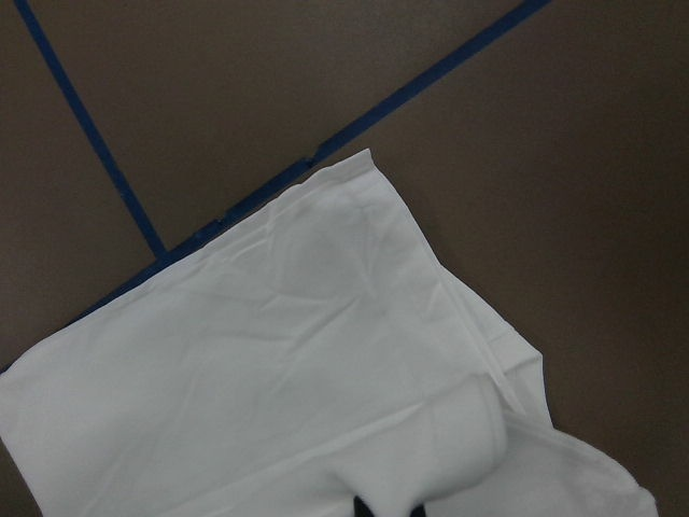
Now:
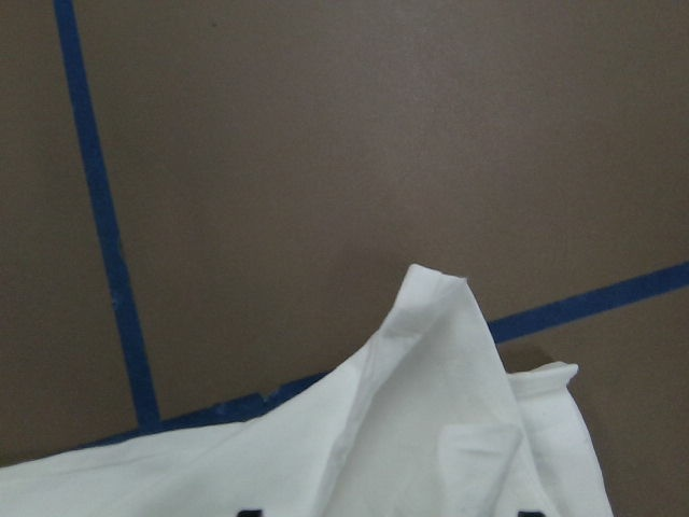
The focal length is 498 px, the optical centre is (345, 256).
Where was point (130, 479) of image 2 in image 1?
[157, 283]
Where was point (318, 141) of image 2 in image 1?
[206, 59]
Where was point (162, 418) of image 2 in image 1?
[165, 248]
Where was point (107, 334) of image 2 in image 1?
[122, 213]
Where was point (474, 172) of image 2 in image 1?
[304, 45]
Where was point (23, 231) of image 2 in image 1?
[58, 171]
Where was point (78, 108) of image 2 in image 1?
[64, 89]
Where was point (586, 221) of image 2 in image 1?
[378, 52]
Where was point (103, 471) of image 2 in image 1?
[142, 283]
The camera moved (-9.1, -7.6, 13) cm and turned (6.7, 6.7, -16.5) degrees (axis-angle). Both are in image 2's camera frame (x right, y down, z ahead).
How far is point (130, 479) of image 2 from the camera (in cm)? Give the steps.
In image 1: (157, 283)
Lens distortion: small
Without the rotation = (157, 283) rotated by (-6.7, -6.7, 16.5) degrees = (78, 277)
Disparity in y = 277 - 479 = -202 px
Pixels from centre = 277 - 256 = 21 px
Depth = (focal length * move down - pixels from centre * move ahead) / disparity = (498 * (-7.6) - 21 * 13) / (-202) = (-3784.8 - 273) / (-202) = -4057.8 / (-202) = 20.1 cm
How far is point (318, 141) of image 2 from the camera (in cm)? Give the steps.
In image 1: (206, 59)
Lens distortion: small
Without the rotation = (206, 59) rotated by (-6.7, -6.7, 16.5) degrees = (203, 79)
Disparity in x = 203 - 318 = -115 px
Pixels from centre = 203 - 345 = -142 px
Depth = (focal length * move right - pixels from centre * move ahead) / disparity = (498 * (-9.1) - (-142) * 13) / (-115) = (-4531.8 - (-1846)) / (-115) = -2685.8 / (-115) = 23.4 cm
